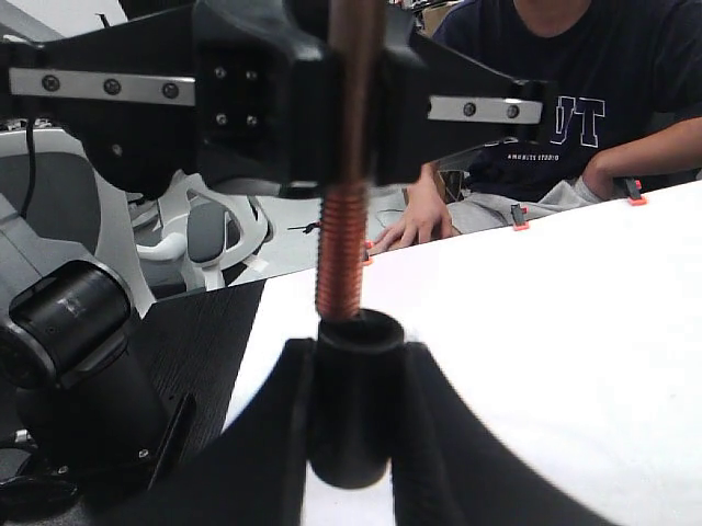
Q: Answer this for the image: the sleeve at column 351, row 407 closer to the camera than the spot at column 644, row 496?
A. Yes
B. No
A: A
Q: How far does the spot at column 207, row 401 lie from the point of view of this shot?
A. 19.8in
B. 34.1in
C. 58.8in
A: A
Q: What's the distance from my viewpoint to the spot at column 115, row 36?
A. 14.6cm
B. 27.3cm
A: A
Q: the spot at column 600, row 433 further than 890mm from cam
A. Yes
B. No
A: B
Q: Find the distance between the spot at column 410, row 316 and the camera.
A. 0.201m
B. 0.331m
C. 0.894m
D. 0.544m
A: D
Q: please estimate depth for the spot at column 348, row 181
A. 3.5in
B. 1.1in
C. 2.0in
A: A
